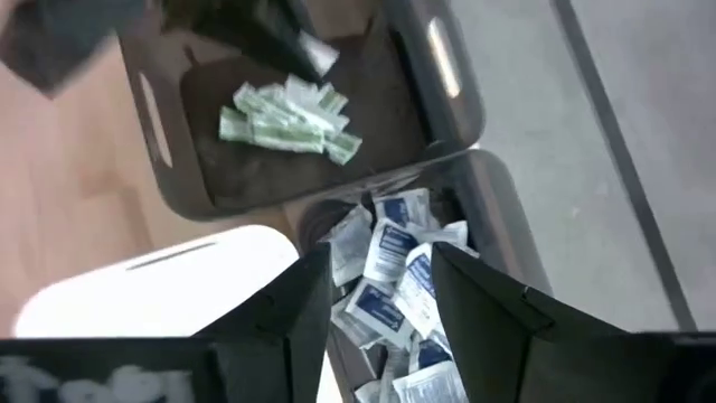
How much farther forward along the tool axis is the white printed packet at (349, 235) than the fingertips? Depth-wise, along the approach, the white printed packet at (349, 235) lies in front of the fingers by 0.16 metres.
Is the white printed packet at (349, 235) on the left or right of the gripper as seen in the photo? Measured against the claw, the white printed packet at (349, 235) lies left.
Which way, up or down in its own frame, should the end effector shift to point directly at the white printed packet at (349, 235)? In gripper coordinates, pointing straight at the white printed packet at (349, 235) requires the gripper to move down.
